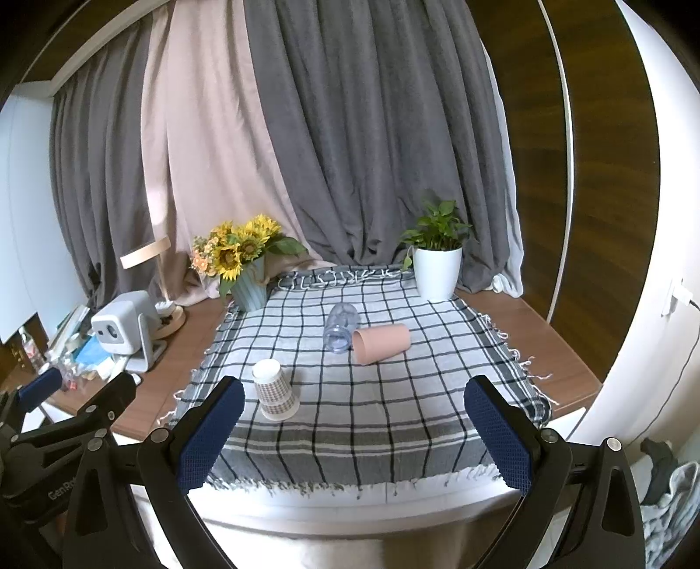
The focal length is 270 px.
**Question:** From the camera, how far is the pink cup at <382, 344>?
**Answer:** It's 20.3 inches away.

**Question:** the surface at <333, 254> further from lens than the surface at <521, 306>
**Answer:** Yes

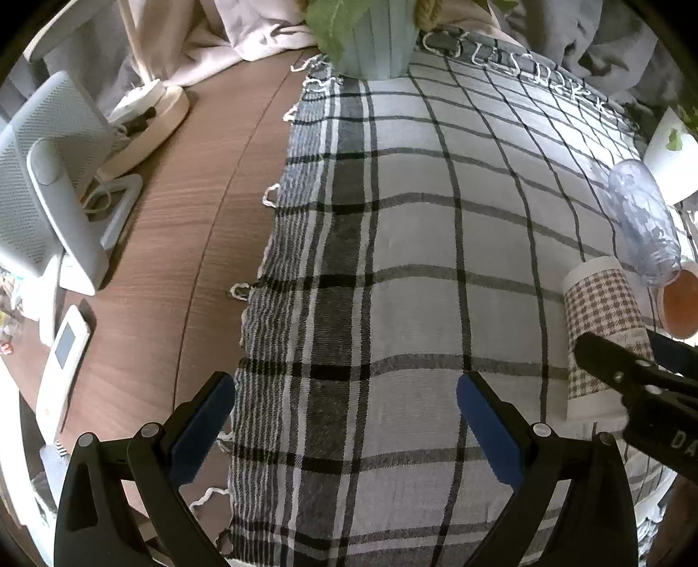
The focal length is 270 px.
**Question:** From the camera, how far is the surface at <200, 319>?
**Answer:** It's 6.4 inches away.

**Question:** the wood-grain table at <173, 245> further from lens than the surface at <197, 106>
**Answer:** No

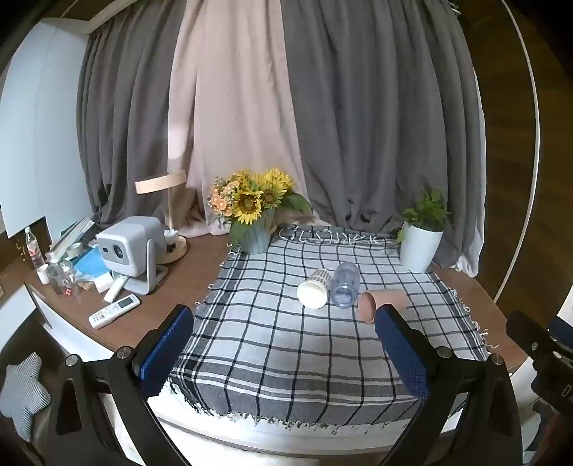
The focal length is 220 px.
**Question:** From the camera, how far is the white patterned cup at <314, 289>?
**Answer:** It's 19.3 inches away.

**Question:** the projector at <133, 247> further from lens than the white potted plant at <423, 236>
**Answer:** No

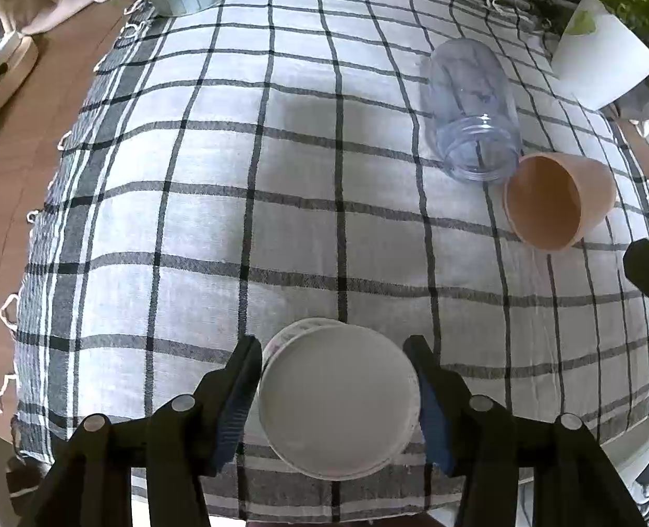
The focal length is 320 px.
**Question:** From the camera, how far is the white paper cup at <338, 400>?
**Answer:** It's 3.5 inches away.

**Question:** the surface at <392, 105> further from lens than the tan cup at <557, 199>
**Answer:** Yes

